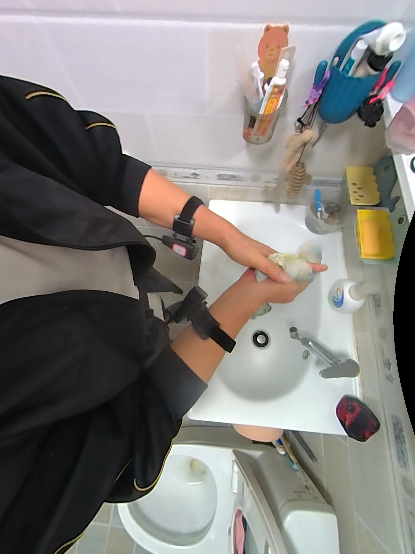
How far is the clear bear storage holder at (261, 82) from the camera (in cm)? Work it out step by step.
Edges: (276, 24), (257, 145)
Real size ~ 24.7 cm
Apparent size = sqrt((276 - 257)**2 + (145 - 24)**2) = 122 px
Focal length ~ 210 px
Distance = focal length * real size / apparent size = 210 * 24.7 / 122 = 42.5 cm
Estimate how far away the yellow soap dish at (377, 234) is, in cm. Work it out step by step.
Edges: (375, 208), (374, 260)
Real size ~ 12.9 cm
Apparent size = sqrt((375 - 374)**2 + (260 - 208)**2) = 52 px
Distance = focal length * real size / apparent size = 210 * 12.9 / 52 = 52.1 cm
